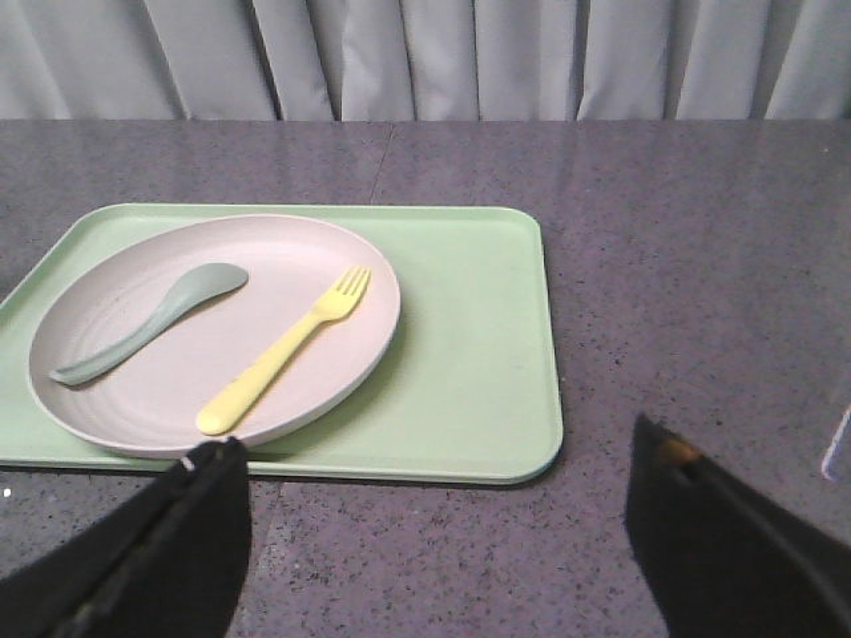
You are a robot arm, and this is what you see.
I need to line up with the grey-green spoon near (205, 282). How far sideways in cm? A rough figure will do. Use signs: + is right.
-16
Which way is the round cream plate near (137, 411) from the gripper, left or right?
left
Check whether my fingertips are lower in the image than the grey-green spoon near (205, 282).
yes
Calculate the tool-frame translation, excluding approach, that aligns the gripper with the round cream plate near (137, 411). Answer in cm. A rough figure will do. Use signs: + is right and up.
(-17, -13)
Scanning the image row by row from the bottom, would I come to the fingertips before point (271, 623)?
no
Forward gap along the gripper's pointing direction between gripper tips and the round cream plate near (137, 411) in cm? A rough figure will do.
24
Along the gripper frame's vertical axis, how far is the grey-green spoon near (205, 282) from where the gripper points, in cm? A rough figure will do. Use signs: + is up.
-8
